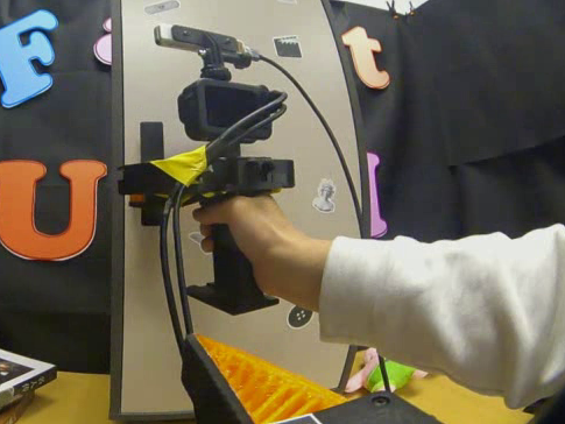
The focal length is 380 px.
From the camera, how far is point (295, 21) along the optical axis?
54.8cm

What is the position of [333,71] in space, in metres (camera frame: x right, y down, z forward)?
(0.100, -0.241, 0.564)

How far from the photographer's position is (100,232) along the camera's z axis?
0.829 meters

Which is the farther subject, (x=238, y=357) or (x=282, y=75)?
(x=282, y=75)

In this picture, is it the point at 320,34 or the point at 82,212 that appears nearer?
the point at 320,34

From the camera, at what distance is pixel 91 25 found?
0.865 meters

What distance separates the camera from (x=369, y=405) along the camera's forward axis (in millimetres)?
100

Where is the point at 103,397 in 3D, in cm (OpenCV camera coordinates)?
(-33.4, 48.1, 66.7)

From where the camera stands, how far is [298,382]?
0.412ft

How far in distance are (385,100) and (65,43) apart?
105.7 centimetres

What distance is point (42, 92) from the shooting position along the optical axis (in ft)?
2.615

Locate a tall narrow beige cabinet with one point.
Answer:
[239, 352]

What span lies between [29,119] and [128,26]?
0.562 metres

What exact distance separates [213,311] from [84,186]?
564 millimetres

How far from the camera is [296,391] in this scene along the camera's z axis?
0.119 m

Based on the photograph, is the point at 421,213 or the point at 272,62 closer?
the point at 272,62

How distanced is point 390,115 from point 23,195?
1.180 m

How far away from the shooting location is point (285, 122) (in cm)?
52.8
